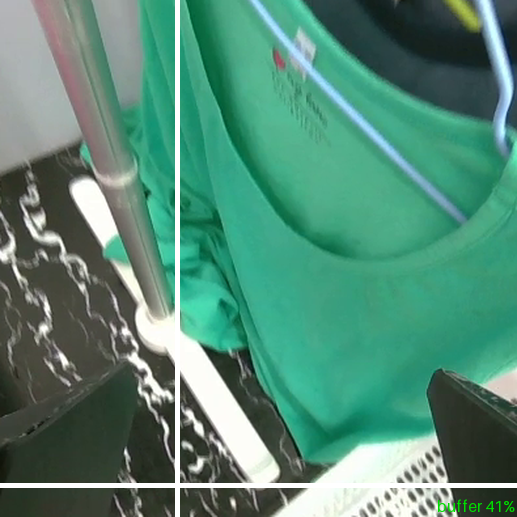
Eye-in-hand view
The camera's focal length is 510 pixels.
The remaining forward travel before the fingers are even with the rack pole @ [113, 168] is 15.7 cm.
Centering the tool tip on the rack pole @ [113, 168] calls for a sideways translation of 9.6 cm to the left.
